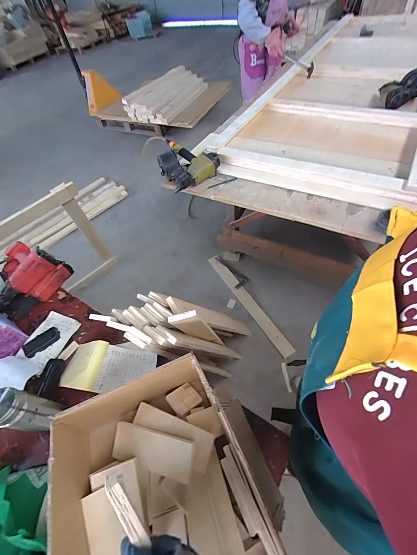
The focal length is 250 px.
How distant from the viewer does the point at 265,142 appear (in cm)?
128.7

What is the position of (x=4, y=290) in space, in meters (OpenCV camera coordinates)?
(-0.684, 0.044, 0.828)

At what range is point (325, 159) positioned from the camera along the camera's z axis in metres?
1.172

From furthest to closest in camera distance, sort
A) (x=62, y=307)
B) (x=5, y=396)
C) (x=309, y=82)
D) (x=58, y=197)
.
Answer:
(x=309, y=82)
(x=58, y=197)
(x=62, y=307)
(x=5, y=396)

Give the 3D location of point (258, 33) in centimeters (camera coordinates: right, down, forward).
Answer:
(30.3, -148.6, 150.1)

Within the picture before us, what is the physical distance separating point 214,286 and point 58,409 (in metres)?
1.160

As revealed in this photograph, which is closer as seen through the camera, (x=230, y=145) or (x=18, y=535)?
(x=18, y=535)

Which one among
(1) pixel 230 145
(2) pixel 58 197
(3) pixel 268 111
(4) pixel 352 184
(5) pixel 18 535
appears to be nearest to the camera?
(5) pixel 18 535

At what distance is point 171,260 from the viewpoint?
74.17 inches

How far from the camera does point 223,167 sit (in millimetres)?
1235

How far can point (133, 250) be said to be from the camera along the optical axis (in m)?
2.146

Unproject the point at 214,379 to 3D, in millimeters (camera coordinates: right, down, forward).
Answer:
(31, 501, 1216)

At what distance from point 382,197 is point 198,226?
1347 millimetres

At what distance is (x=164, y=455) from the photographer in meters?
0.511

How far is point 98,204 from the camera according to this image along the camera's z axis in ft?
7.804

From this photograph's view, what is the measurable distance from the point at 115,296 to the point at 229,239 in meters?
0.810

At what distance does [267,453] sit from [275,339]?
0.851 m

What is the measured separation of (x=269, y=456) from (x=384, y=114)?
1686 millimetres

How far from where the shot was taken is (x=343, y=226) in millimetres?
932

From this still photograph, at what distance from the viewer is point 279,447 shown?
559mm

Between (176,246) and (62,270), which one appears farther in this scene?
(176,246)

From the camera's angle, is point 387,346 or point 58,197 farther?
point 58,197

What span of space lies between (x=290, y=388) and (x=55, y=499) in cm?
104.6
